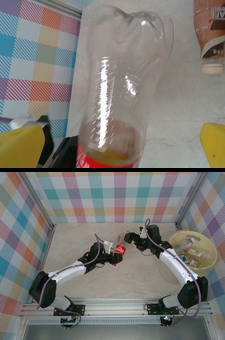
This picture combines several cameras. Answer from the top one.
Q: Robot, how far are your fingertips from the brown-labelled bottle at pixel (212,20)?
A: 25.4 cm
